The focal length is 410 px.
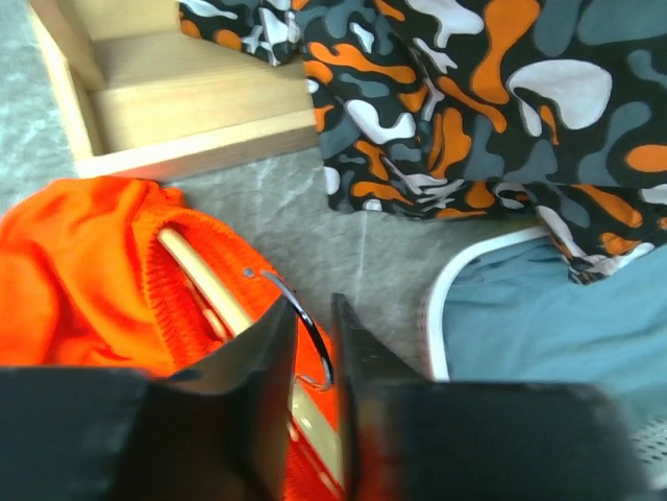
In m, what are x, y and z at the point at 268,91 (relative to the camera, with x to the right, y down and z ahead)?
(-0.063, -0.159, 0.401)

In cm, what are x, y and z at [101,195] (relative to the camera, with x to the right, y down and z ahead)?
(-18.1, -4.5, 31.7)

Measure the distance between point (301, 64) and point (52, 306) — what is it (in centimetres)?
31.1

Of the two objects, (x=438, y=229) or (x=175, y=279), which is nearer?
(x=175, y=279)

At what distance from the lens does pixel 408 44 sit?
0.255 meters

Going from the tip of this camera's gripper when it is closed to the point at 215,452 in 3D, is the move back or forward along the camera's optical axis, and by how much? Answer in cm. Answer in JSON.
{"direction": "back", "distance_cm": 9.3}

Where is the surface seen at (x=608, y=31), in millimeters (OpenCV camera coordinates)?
(103, -83, 151)

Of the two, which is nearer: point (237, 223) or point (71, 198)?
point (71, 198)

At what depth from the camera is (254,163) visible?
39.5cm

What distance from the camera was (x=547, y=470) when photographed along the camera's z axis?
2.9cm

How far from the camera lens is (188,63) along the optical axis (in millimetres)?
386

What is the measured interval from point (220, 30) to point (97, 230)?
0.699 feet

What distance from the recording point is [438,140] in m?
0.303

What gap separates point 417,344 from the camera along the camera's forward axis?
0.407 meters

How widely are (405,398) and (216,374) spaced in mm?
52

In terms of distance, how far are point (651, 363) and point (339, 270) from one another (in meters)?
0.337

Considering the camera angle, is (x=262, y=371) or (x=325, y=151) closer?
(x=262, y=371)

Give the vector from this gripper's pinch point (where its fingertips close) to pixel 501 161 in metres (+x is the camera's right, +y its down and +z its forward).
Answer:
(0.102, -0.070, 0.082)

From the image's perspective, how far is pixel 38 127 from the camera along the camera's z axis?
0.355 meters

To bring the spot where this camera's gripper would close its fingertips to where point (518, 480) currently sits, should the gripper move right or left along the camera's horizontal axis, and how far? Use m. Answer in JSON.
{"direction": "right", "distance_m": 0.019}

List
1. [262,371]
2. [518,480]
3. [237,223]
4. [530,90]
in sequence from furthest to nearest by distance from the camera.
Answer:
[237,223]
[530,90]
[262,371]
[518,480]

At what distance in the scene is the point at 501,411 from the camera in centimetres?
3.2

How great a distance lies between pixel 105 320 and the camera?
1.028 feet

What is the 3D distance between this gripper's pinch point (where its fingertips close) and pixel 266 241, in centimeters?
24.6

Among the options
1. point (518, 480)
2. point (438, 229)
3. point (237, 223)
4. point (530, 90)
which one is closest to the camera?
point (518, 480)

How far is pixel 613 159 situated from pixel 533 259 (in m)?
0.215

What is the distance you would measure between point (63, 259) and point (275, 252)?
0.565 feet
